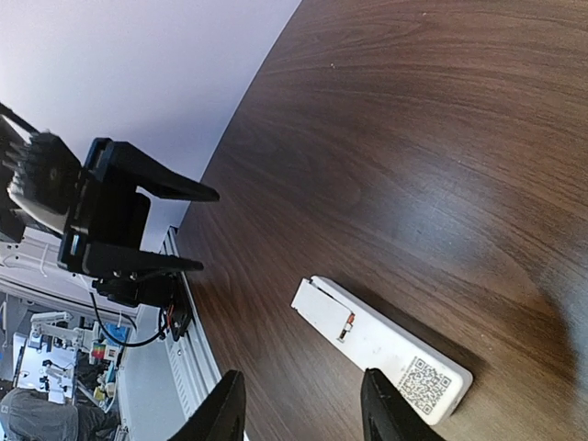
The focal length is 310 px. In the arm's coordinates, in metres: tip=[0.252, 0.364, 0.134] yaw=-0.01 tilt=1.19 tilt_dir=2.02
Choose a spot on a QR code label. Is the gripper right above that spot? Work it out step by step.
QR code label: pixel (424, 386)
Spot straight below the gripper: (437, 376)
Offset right in the picture ≈ -0.009 m
Offset up in the picture ≈ -0.004 m
Picture right, in the arm's axes = (cos(yaw), sin(yaw)) = (cos(-0.01), sin(-0.01)) = (1.000, -0.010)
Picture up, in the arm's axes = (-sin(yaw), cos(yaw)) = (0.010, 1.000)
Move = offset right × picture right + offset up × picture up = -0.009 × (1.000, -0.010) + (-0.004) × (0.010, 1.000) = (-0.009, -0.004) m
Target = tip + move = (0.252, 0.364) + (-0.009, -0.004) = (0.243, 0.360) m
Length of the move = √((-0.009)² + (-0.004)²) = 0.010 m
Lined up (within 0.02 m)? 0.010 < 0.02, so yes
